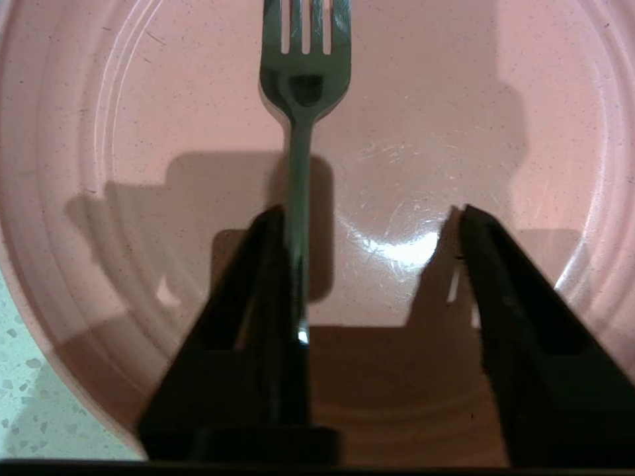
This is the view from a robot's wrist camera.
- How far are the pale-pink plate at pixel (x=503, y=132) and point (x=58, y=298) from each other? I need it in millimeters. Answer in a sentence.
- The 3D distance between the pale-pink plate at pixel (x=503, y=132) and point (x=58, y=298) comes to 126 millimeters.
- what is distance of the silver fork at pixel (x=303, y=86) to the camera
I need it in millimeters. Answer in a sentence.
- The silver fork at pixel (x=303, y=86) has a depth from the camera of 117 millimeters.
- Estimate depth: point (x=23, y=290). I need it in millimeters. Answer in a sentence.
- Point (x=23, y=290) lies at roughly 106 millimeters from the camera.
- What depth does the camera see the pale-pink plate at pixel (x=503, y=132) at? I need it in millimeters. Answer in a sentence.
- From the look of it, the pale-pink plate at pixel (x=503, y=132) is 118 millimeters from the camera.
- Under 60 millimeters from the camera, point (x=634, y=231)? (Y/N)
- N
